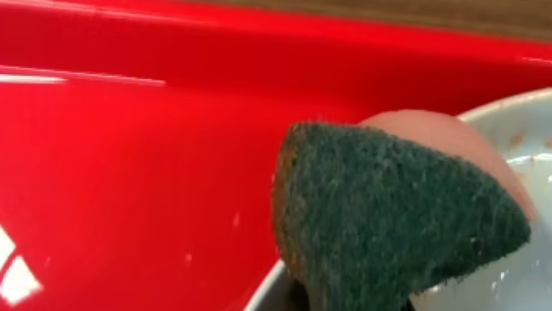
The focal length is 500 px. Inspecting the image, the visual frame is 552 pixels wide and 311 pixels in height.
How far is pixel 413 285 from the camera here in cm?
7.3

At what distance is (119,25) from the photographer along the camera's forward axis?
11.1cm

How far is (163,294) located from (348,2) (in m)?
0.08

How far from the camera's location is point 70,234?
11.4 centimetres

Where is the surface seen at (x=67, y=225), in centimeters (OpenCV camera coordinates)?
(-4.3, 1.4, 11.4)

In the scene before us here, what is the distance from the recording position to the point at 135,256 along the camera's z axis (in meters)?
0.11

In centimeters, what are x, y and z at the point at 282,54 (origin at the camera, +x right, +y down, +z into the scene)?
(0.2, -2.3, 11.3)

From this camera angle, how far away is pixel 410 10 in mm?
124

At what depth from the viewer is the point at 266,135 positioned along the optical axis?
0.386ft

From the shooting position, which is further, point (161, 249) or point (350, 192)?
point (161, 249)

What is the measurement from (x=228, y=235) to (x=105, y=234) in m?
0.03

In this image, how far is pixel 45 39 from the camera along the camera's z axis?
0.377ft

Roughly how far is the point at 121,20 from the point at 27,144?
0.111ft

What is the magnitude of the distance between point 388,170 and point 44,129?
8.1 centimetres

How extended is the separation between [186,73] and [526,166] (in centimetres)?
8.0

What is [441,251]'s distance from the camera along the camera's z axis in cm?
7.3

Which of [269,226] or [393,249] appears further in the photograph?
[269,226]

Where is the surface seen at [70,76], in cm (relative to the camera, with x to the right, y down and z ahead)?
(-4.6, -1.8, 12.0)

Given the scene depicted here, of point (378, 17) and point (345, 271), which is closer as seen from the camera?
point (345, 271)

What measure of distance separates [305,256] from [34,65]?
81 millimetres

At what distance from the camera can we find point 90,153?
117 mm
